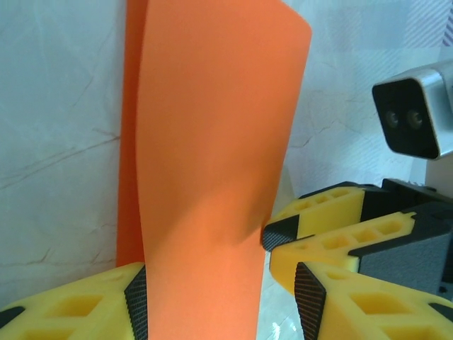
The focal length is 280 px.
<question>where's the paper located at (213, 178) from the tool tip, lateral vertical and depth
Give it in millimetres. No need to be exact. Leave out the unit. Count right and down and forward as positive.</question>
<answer>-5, -18, 36</answer>
